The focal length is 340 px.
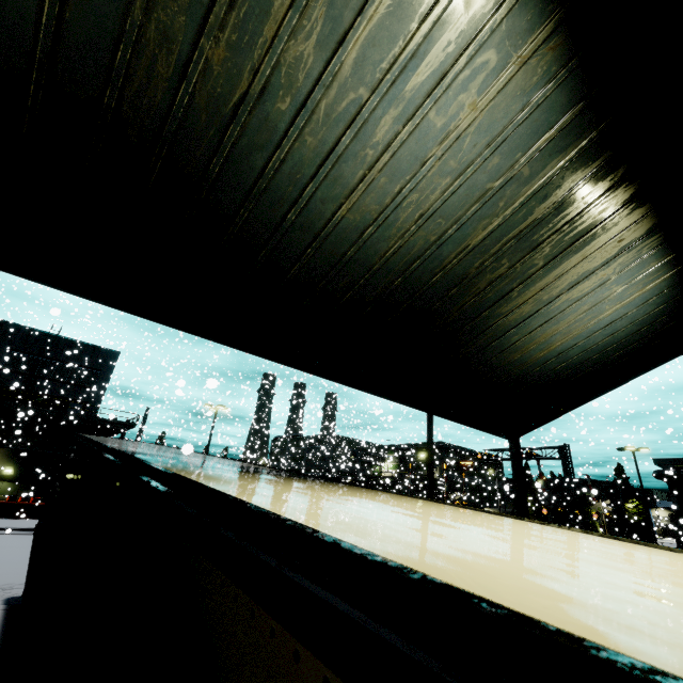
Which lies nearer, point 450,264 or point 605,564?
point 605,564

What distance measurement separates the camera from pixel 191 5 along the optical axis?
8.87 feet

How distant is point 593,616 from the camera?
0.66m

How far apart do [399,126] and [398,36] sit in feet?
2.36

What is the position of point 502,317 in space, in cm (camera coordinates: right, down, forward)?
(295, -44, 627)

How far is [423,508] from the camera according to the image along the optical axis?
8.42 feet

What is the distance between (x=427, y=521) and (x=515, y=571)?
91cm

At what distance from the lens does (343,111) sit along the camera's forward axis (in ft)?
11.2

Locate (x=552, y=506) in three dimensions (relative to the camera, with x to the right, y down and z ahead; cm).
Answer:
(1738, 1359, 2816)

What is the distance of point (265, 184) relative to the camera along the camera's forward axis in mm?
3805

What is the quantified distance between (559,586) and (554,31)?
14.8ft

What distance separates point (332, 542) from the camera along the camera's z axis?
84 centimetres

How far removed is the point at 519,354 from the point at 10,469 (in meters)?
39.2

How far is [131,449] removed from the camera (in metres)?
4.99

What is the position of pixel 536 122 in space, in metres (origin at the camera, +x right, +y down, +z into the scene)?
(2.17, -2.45, 3.81)

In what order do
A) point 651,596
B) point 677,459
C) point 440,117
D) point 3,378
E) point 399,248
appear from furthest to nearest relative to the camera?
1. point 677,459
2. point 3,378
3. point 399,248
4. point 440,117
5. point 651,596

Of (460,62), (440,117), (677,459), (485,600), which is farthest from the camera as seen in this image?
(677,459)

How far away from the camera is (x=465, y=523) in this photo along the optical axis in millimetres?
1983

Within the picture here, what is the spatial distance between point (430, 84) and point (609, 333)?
668 centimetres

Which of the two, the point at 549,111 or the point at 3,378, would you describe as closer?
the point at 549,111

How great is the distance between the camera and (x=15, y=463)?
28.8 metres

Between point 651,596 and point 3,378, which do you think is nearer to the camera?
point 651,596

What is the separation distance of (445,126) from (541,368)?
20.5 ft
